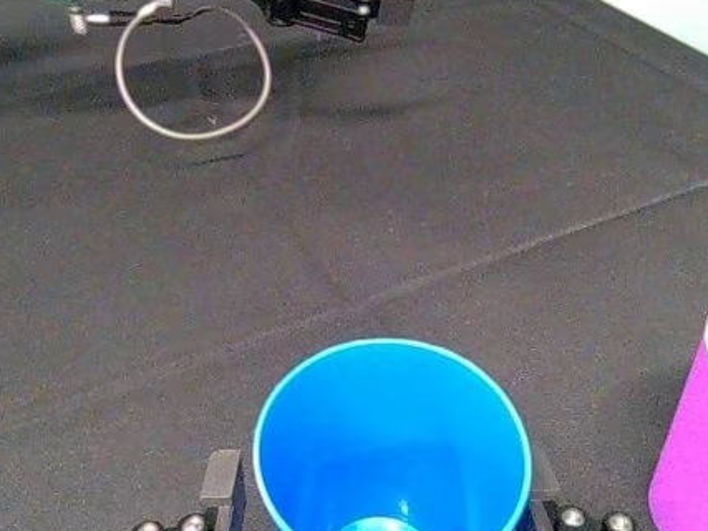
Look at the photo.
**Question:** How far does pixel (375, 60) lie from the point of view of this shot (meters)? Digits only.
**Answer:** 0.475

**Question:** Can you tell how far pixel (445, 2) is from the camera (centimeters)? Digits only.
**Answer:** 55.6

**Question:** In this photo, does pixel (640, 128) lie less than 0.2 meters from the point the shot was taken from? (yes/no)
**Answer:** No

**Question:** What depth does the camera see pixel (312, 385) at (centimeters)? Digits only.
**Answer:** 17.4

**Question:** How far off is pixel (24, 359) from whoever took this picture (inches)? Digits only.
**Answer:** 10.7

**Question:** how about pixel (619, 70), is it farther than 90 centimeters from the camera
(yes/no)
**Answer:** No

